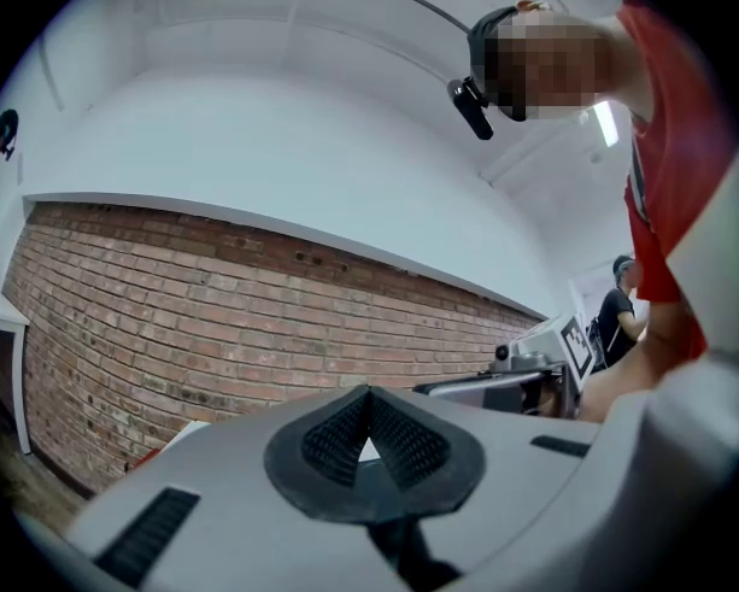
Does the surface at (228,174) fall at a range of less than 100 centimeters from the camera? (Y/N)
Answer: Y
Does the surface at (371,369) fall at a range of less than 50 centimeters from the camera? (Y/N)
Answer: N
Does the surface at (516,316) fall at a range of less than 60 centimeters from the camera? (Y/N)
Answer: N
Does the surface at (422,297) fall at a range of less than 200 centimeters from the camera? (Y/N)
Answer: Y
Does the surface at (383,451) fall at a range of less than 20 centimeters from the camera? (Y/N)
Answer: Y
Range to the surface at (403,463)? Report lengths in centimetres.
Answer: 7.0
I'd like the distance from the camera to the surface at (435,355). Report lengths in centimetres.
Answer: 89.4
